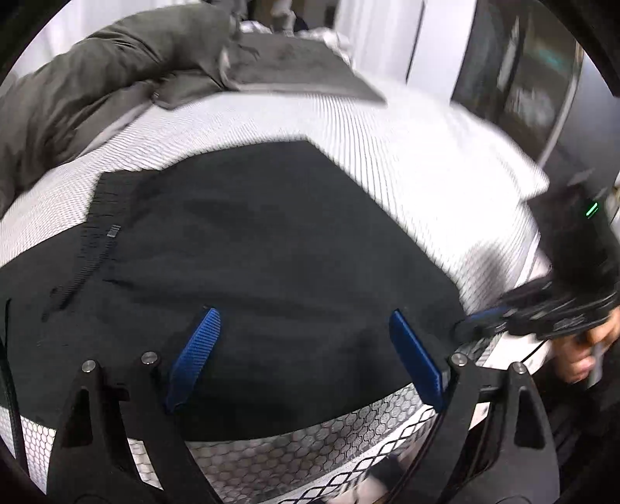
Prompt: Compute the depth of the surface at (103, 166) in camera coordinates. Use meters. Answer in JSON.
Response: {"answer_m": 0.351}

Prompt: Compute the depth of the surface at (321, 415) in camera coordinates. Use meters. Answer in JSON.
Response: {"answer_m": 0.134}

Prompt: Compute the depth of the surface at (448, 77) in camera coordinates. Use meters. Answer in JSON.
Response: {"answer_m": 1.713}

